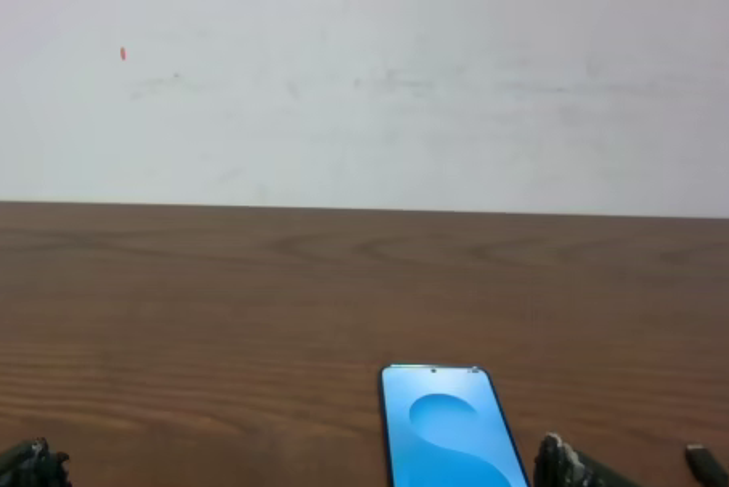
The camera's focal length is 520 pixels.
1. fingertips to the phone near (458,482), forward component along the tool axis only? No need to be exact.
14 cm.
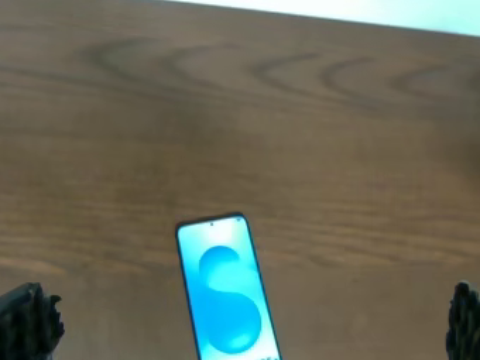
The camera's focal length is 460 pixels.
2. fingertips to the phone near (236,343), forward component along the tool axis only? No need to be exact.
23 cm.
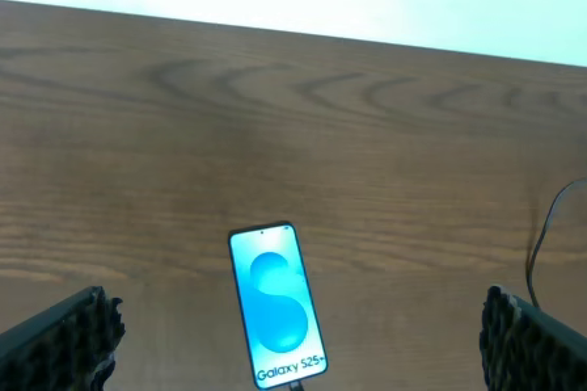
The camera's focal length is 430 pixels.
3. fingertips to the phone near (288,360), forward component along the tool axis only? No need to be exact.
22 cm.
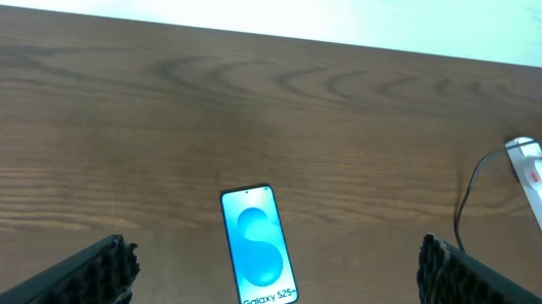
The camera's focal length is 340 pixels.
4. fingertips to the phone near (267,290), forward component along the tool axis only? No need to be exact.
22 cm.
